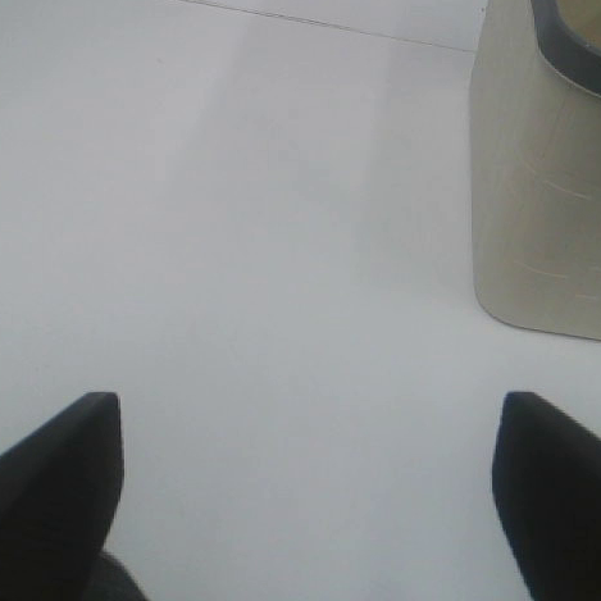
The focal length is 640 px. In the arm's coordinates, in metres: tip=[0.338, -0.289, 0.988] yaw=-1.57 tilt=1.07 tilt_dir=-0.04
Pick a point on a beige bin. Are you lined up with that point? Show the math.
Beige bin: pixel (597, 204)
Where the gripper would land if lowered straight down: below the picture
Gap right in the picture ≈ 0.173 m
Gap up in the picture ≈ 0.202 m
Picture right, in the arm's axes = (cos(yaw), sin(yaw)) = (cos(-1.57), sin(-1.57)) = (0.001, -1.000)
Picture up, in the arm's axes = (-sin(yaw), cos(yaw)) = (1.000, 0.001)
Move = gap right × picture right + gap up × picture up = 0.173 × (0.001, -1.000) + 0.202 × (1.000, 0.001) = (0.202, -0.173) m
Target = tip + move = (0.338, -0.289) + (0.202, -0.173) = (0.540, -0.462) m
Length of the move = √(0.202² + (-0.173)²) = 0.266 m
Lined up (within 0.02 m)? 0.266 ≥ 0.02, so no
